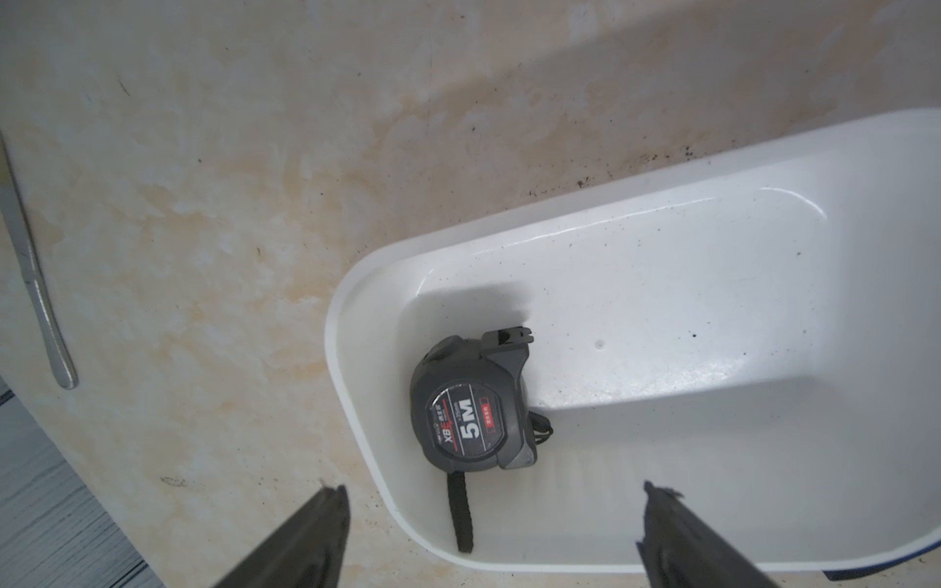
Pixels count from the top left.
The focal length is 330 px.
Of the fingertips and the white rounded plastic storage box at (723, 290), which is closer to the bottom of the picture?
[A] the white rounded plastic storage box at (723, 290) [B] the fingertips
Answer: [B] the fingertips
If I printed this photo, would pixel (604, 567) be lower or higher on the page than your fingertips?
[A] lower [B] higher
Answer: [A] lower
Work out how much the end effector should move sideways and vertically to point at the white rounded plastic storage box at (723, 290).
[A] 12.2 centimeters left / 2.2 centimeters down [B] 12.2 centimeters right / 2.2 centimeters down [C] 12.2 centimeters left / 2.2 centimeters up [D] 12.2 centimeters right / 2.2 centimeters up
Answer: [D] 12.2 centimeters right / 2.2 centimeters up
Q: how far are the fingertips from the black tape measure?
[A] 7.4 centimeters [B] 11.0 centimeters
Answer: [A] 7.4 centimeters
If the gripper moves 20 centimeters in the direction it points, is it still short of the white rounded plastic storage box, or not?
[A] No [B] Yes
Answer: [A] No
